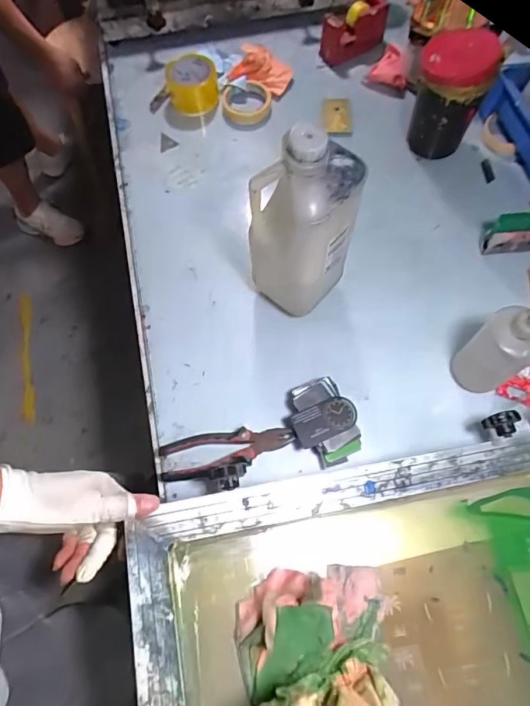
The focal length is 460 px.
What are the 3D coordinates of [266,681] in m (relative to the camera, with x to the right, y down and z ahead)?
(0.001, 0.295, 0.413)

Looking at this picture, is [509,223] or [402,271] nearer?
[509,223]

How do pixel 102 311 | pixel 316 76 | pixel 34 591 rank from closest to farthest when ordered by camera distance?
pixel 34 591
pixel 316 76
pixel 102 311

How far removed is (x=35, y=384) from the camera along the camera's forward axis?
5.271 ft

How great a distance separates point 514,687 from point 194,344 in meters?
0.556

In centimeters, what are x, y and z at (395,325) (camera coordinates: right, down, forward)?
(20.2, -4.3, 71.5)

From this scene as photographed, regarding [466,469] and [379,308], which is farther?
[379,308]

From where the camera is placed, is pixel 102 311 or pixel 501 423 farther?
pixel 102 311

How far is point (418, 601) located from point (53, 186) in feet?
6.775

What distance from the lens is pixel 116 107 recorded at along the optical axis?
97.4cm

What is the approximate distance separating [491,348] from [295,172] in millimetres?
334

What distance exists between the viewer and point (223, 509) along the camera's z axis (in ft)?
1.481

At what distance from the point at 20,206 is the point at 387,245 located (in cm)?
147.3

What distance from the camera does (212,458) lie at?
0.648m

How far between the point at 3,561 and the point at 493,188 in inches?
35.78

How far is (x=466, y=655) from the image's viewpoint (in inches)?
17.40

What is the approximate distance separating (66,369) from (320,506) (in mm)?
1399

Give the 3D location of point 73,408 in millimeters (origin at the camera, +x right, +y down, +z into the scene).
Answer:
(-663, 191, 1593)

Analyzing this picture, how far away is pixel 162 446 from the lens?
65.1 centimetres

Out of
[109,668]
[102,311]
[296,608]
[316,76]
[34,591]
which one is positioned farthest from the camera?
[102,311]

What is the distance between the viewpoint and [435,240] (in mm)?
786

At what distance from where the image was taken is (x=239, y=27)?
1.026 metres

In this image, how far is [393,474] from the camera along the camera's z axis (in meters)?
0.481
